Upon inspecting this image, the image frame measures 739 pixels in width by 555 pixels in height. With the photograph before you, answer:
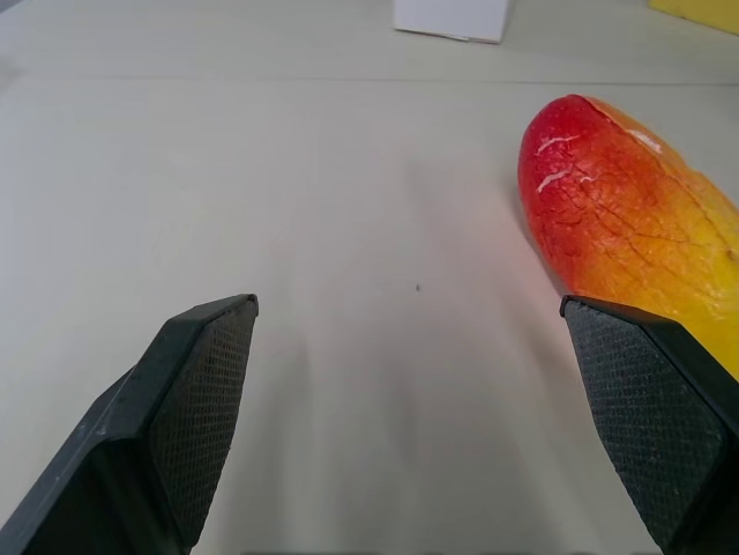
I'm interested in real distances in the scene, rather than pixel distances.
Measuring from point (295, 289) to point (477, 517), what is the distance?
0.302 ft

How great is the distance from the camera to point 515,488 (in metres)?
0.113

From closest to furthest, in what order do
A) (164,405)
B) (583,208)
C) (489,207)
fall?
(164,405) → (583,208) → (489,207)

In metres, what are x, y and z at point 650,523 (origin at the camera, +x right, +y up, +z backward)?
(0.044, -0.038, -0.070)

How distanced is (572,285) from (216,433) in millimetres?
123

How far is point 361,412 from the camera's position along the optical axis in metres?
0.130

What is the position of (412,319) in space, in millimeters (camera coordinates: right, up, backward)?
(14, -14, -153)

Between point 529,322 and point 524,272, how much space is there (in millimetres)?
26

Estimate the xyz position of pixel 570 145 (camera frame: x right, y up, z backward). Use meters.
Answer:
(0.067, 0.045, -0.150)

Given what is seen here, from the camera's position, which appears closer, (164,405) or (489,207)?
(164,405)

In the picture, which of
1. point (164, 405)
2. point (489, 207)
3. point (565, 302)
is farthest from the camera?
point (489, 207)

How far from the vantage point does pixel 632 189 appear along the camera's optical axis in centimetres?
13.2

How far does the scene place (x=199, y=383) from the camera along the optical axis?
7.1 centimetres

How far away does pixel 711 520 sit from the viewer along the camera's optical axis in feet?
0.197

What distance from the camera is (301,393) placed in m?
0.133

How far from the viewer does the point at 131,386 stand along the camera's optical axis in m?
0.063

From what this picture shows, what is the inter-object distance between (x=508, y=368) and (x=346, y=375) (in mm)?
50

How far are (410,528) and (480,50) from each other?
33.7 cm

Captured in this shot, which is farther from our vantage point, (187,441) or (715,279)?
(715,279)

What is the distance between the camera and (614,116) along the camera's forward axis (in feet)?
0.477

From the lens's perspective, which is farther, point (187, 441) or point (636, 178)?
point (636, 178)

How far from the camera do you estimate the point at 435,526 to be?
4.26 inches
